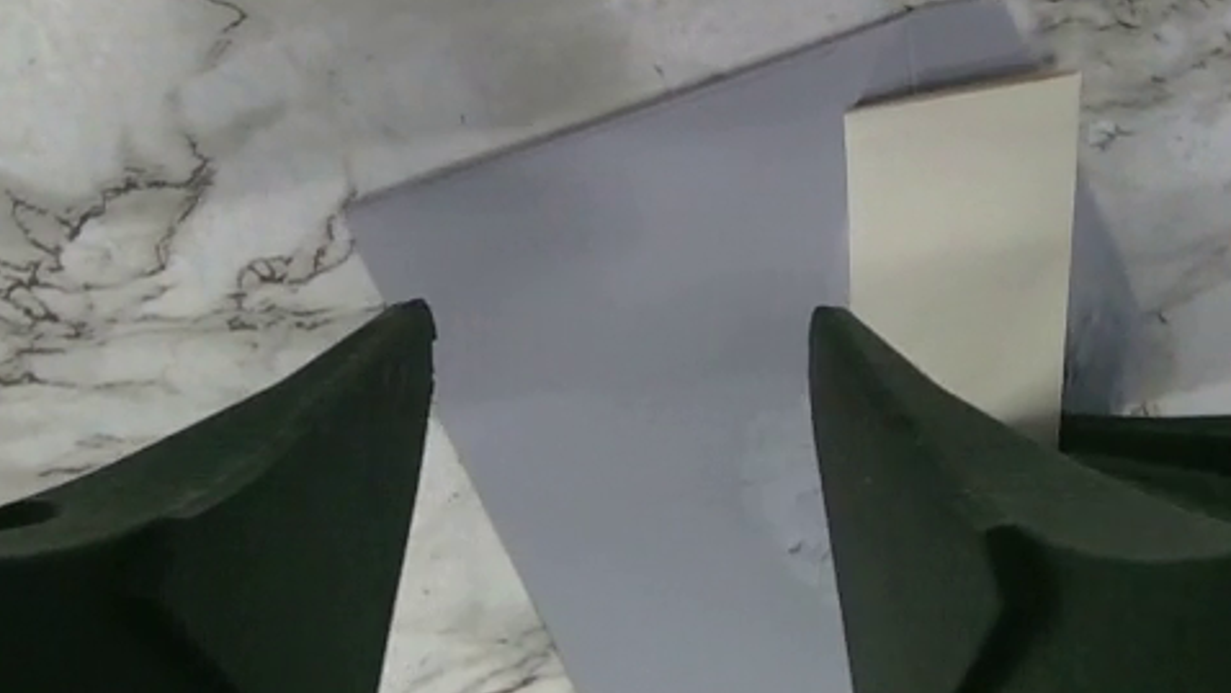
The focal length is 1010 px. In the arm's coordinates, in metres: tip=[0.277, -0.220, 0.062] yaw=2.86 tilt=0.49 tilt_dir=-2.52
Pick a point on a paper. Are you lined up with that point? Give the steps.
Paper: at (956, 176)
Going straight down, the gripper lands at: (549, 188)
Offset right in the picture ≈ 0.083 m
Offset up in the picture ≈ -0.006 m
Picture right, in the arm's axes = (cos(yaw), sin(yaw)) = (cos(2.86), sin(2.86)) = (-0.961, 0.278)
Picture up, in the arm's axes = (-sin(yaw), cos(yaw)) = (-0.278, -0.961)
Move = offset right × picture right + offset up × picture up = 0.083 × (-0.961, 0.278) + (-0.006) × (-0.278, -0.961) = (-0.078, 0.029) m
New position = tip + move = (0.277, -0.220) + (-0.078, 0.029) = (0.199, -0.191) m
Distance to move = √((-0.078)² + 0.029²) = 0.083 m
Lined up (within 0.02 m)? 0.083 ≥ 0.02, so no
